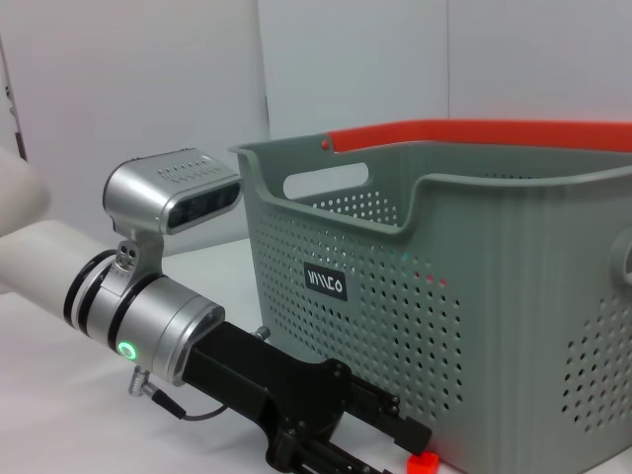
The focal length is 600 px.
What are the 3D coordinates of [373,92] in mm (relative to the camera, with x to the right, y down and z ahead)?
(67, -191, 780)

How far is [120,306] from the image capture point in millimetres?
382

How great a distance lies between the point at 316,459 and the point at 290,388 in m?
0.044

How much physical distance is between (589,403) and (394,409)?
0.387 feet

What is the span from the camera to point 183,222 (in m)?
0.376

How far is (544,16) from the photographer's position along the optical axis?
559 millimetres

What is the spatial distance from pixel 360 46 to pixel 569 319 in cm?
54.6

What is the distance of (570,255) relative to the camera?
0.316 metres

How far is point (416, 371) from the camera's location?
39.3 cm

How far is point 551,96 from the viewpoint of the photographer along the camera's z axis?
22.44 inches

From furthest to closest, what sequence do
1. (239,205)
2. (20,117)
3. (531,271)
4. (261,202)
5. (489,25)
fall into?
1. (239,205)
2. (20,117)
3. (489,25)
4. (261,202)
5. (531,271)

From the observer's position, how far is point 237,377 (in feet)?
1.173

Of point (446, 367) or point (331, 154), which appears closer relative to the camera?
point (446, 367)

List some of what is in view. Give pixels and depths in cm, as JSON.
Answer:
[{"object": "orange handle", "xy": [494, 132], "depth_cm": 60.9}]

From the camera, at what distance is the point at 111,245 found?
91.4 centimetres

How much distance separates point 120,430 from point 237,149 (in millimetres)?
258

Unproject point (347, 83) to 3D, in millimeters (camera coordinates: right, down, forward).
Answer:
(34, -212, 817)
